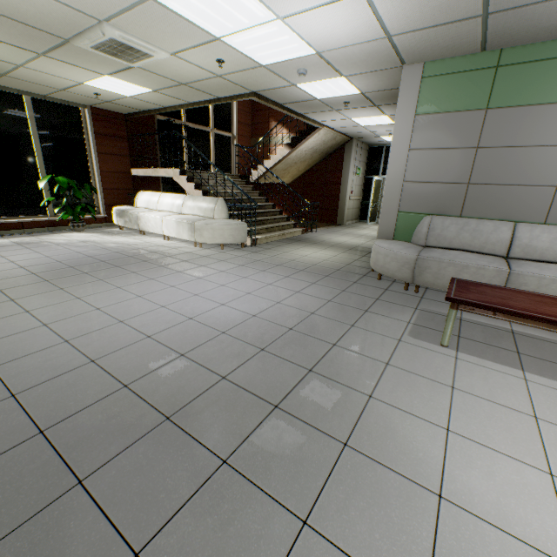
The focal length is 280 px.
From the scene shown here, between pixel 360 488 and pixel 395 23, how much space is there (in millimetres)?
4522

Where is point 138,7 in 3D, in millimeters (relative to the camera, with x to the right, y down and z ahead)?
(-1584, -3074, 3158)

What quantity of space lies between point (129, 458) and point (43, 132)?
9021 millimetres

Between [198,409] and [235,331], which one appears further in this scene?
[235,331]

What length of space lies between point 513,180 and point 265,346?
4.21 meters

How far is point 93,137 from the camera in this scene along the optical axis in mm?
7910

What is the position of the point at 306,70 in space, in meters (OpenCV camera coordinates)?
(0.47, -3.47, 4.63)

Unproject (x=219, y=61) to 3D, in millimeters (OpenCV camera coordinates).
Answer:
(-935, -3457, 4434)

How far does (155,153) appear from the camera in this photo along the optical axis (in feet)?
31.2

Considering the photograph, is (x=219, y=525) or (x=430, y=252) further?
(x=430, y=252)

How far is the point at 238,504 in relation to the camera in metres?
1.33

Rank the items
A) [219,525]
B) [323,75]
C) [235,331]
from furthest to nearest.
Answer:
[323,75] > [235,331] > [219,525]

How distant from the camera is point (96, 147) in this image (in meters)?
8.02

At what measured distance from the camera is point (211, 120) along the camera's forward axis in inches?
444

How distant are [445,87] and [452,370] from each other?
4110 mm

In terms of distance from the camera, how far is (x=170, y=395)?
6.48ft

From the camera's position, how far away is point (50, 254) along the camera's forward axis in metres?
5.32

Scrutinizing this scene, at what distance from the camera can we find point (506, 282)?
3.54 meters

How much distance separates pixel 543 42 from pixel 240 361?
5275mm

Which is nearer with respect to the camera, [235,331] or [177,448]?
[177,448]

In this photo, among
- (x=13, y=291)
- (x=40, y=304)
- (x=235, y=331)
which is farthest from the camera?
(x=13, y=291)

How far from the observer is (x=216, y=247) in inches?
258

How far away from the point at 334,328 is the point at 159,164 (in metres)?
9.34
